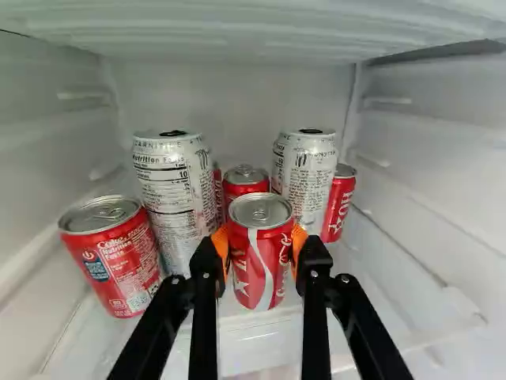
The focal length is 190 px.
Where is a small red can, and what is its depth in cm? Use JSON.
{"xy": [345, 176], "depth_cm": 22.2}
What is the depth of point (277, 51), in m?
0.193
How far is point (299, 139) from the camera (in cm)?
16.6
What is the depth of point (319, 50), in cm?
18.4
